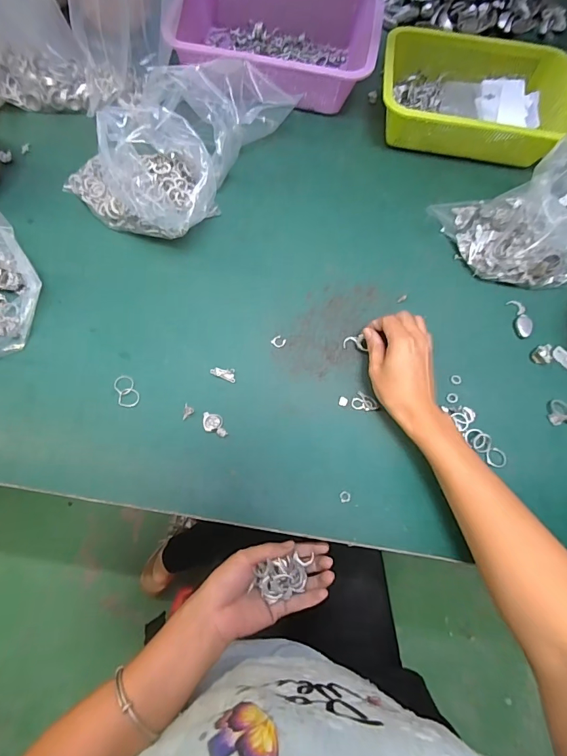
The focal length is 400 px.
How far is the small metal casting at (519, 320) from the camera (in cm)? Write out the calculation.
Edges: (514, 300), (525, 339)
Actual size ~ 5.0 cm
Size in pixels = sqrt((525 - 514)**2 + (339 - 300)**2) = 41 px
Depth = focal length * actual size / size in pixels = 400 * 5.0 / 41 = 48.8 cm
